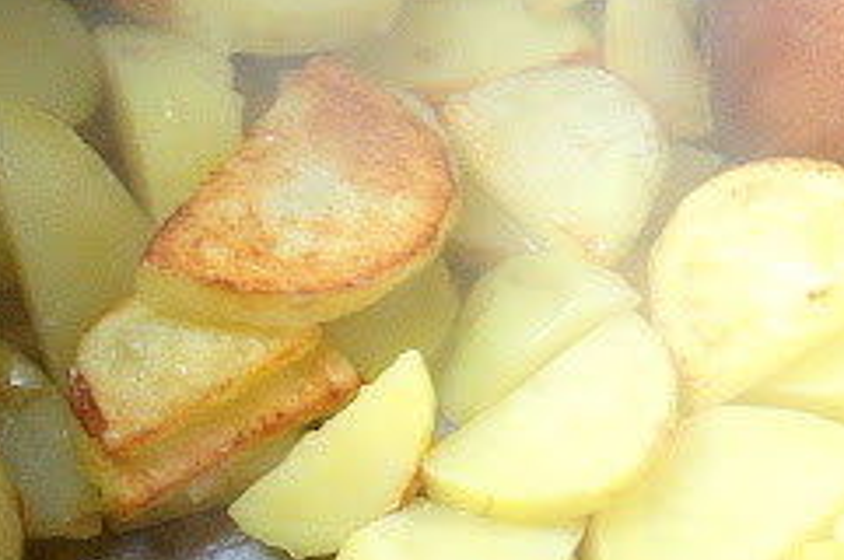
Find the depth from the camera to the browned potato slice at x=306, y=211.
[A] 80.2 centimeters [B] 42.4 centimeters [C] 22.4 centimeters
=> B
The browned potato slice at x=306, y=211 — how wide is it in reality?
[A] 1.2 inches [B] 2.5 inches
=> A
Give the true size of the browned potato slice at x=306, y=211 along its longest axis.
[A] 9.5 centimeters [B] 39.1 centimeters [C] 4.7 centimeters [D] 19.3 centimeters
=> C
